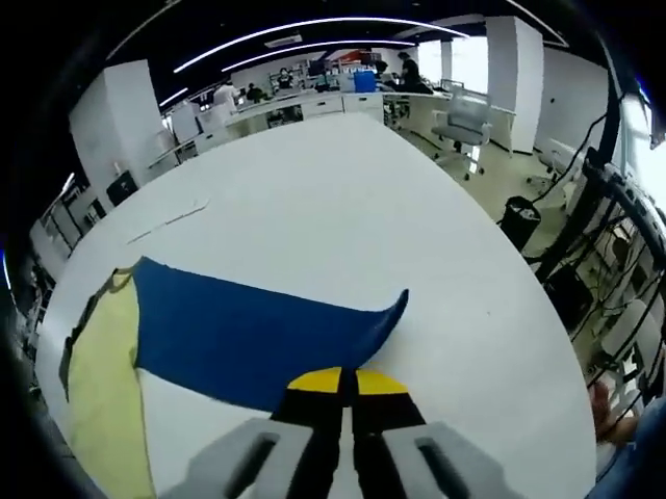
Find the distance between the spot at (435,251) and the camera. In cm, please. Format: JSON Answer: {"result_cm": 23.3}
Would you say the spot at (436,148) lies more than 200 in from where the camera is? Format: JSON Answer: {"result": false}
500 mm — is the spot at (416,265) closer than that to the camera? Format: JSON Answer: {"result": true}
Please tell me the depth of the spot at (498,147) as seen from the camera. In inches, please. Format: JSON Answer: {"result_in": 102.7}
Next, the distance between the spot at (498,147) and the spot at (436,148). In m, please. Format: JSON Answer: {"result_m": 1.515}
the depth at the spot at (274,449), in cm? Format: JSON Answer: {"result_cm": 4.5}
